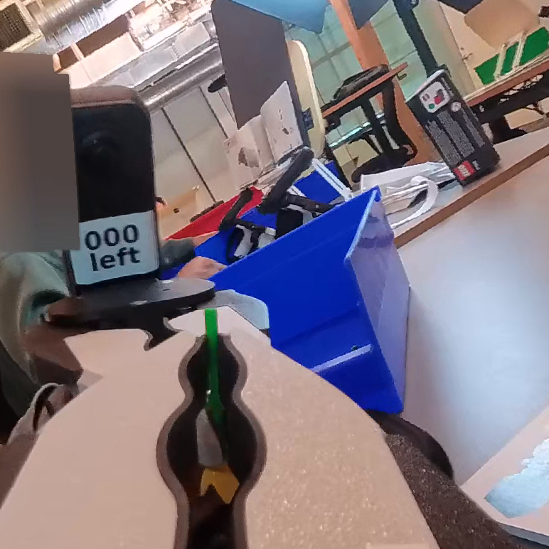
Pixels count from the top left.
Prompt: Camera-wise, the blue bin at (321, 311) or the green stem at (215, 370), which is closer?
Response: The green stem

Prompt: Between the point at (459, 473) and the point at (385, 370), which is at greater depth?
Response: The point at (385, 370)

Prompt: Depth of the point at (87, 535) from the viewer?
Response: About 2.7 in

